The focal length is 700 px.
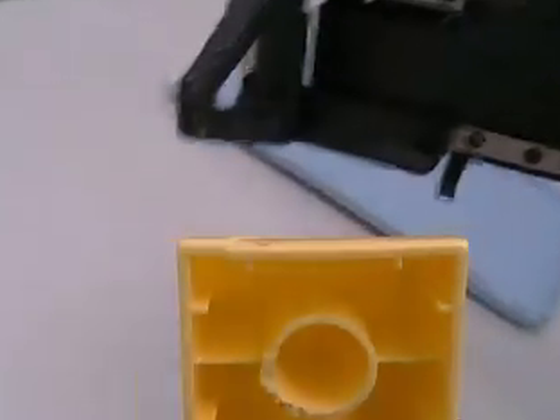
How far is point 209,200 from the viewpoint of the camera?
1.671 ft

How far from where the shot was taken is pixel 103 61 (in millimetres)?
612

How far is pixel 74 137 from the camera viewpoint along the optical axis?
0.51 metres

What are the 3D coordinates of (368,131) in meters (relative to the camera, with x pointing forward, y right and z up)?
(0.236, 0.030, 0.026)

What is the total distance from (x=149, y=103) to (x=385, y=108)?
1.259ft

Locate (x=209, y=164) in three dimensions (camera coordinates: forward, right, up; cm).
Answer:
(54.7, -5.5, 3.5)

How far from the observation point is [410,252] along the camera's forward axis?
0.07m

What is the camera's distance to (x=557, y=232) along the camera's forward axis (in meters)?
0.65

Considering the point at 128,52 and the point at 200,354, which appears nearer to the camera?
the point at 200,354

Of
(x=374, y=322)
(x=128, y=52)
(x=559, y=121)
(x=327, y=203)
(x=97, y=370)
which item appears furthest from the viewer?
(x=128, y=52)

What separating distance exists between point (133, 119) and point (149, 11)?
223 mm

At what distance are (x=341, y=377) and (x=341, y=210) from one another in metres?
0.49

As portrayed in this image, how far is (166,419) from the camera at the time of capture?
34.7 centimetres

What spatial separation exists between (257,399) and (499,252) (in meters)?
0.54

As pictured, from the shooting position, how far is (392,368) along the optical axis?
0.08m

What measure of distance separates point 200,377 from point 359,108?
0.17 meters

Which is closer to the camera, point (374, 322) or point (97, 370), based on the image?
point (374, 322)

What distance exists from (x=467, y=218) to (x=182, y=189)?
254 mm

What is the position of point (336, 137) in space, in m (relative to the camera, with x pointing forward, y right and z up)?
(0.241, 0.019, 0.025)

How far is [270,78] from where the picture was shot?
213 millimetres

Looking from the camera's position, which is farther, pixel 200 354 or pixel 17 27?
pixel 17 27

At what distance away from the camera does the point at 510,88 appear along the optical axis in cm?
21.7

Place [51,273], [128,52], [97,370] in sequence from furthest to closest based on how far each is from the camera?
[128,52] > [51,273] > [97,370]
